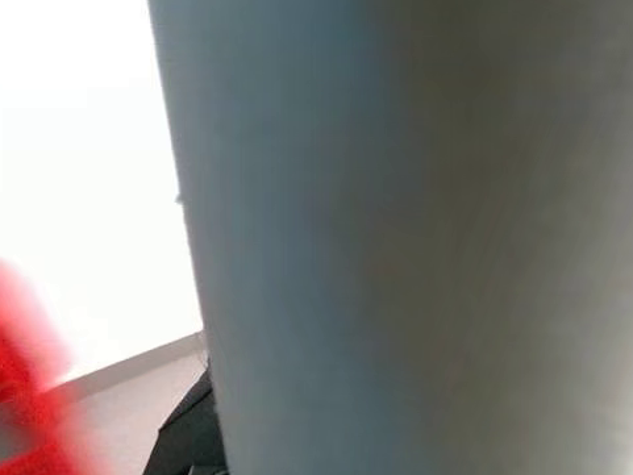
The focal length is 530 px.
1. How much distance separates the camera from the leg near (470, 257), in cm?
4.6 cm
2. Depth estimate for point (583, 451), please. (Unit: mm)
52 mm
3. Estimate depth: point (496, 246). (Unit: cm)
4.6 cm
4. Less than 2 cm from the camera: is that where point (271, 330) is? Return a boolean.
False
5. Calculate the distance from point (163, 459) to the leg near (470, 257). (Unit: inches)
1.9 in
